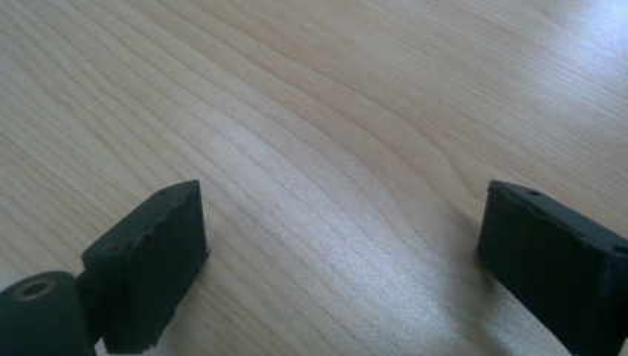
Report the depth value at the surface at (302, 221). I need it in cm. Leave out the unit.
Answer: 10.6
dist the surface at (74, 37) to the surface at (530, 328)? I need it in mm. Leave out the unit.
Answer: 210
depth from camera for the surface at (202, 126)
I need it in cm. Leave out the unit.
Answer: 12.3
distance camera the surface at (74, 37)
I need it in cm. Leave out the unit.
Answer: 14.6
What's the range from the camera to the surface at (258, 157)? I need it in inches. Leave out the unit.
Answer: 4.6
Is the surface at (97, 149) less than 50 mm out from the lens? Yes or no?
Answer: no
